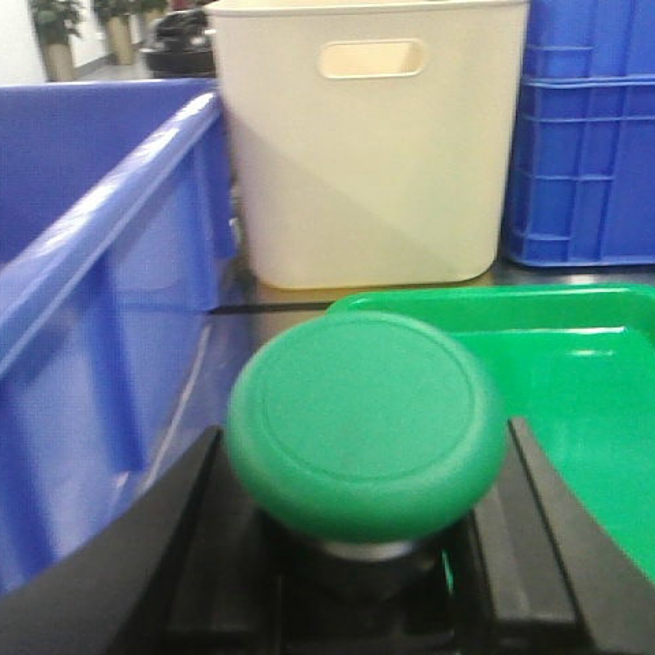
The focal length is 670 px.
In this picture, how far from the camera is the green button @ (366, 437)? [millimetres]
82 millimetres
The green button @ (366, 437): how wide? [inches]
1.4 inches
